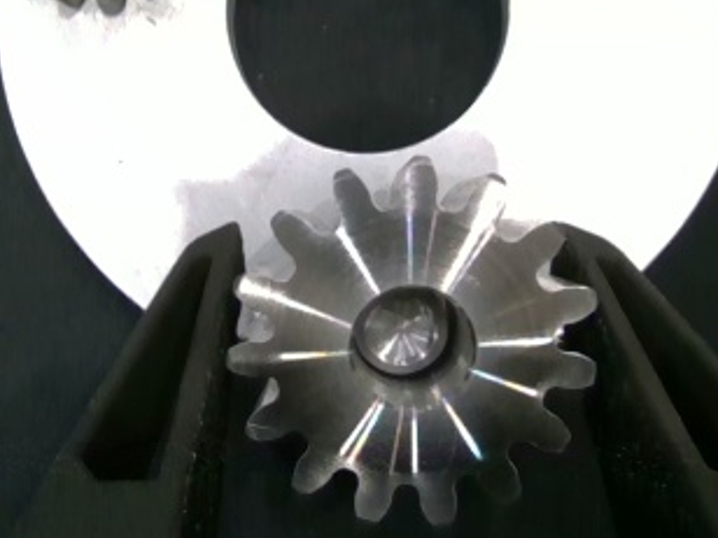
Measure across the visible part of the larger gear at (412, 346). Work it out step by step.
Real size ≈ 4.4 cm
Edge pixels: (403, 485), (425, 160)
Size in the image = sqrt((425 - 403)^2 + (485 - 160)^2) = 326 px
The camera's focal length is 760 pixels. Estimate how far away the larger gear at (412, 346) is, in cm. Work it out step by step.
Depth = focal length * real size / size in the image = 760 * 4.4 / 326 = 10.3 cm
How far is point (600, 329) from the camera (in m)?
0.100
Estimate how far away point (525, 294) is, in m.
0.097
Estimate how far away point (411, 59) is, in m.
0.140
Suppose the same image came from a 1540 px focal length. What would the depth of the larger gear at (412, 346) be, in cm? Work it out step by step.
Depth = focal length * real size / size in the image = 1540 * 4.4 / 326 = 20.8 cm
